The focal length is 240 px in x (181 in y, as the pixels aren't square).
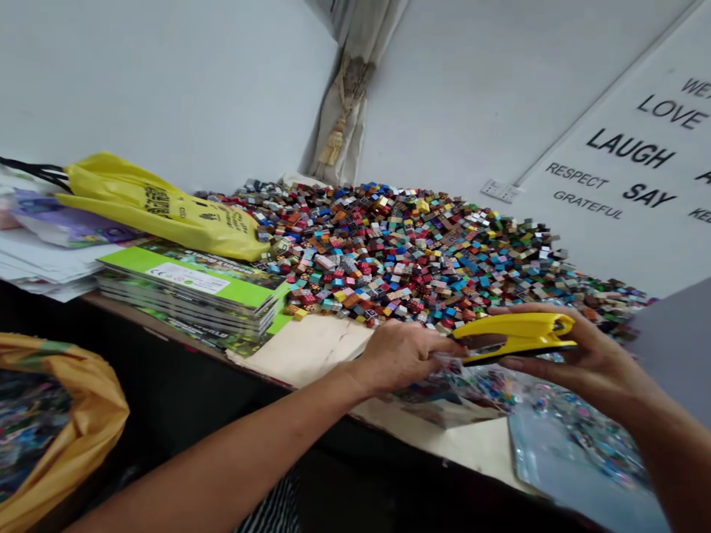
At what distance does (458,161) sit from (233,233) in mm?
1153

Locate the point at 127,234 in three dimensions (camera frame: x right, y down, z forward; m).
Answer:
(-0.416, -0.078, 0.434)

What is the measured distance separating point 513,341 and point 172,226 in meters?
0.549

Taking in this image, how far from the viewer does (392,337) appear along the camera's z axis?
25.5 cm

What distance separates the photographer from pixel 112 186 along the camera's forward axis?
41.0 centimetres

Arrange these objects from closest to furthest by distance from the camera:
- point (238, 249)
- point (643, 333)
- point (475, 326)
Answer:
point (475, 326), point (238, 249), point (643, 333)

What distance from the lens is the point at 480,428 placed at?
0.383 metres

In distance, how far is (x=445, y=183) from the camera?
1.213 meters

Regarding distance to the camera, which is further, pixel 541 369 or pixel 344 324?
pixel 344 324

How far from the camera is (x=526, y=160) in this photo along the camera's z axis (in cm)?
106.8

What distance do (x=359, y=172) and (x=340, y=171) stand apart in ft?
0.337

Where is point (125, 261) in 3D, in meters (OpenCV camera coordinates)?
(-0.363, -0.009, 0.374)

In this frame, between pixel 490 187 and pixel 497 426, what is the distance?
4.087ft

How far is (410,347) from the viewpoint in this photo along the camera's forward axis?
0.781 feet

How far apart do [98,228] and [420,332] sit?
570 millimetres

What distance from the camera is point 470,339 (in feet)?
0.889

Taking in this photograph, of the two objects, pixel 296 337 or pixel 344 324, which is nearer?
pixel 296 337

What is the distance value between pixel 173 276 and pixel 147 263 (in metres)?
0.054

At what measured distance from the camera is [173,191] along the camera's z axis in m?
0.510

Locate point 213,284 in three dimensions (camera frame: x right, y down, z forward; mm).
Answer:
(-236, 41, 393)

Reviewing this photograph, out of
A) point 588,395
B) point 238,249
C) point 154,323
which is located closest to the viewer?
point 588,395

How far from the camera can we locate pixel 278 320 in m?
0.439

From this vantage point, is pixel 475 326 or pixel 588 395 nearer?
pixel 588 395
